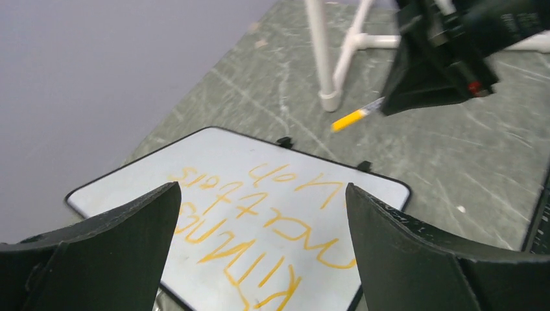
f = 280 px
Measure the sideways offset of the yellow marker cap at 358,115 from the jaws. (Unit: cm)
right 9.8
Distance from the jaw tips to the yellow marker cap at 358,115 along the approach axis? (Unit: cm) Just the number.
15.3
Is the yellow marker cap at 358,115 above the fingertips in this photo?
yes
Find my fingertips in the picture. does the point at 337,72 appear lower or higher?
higher
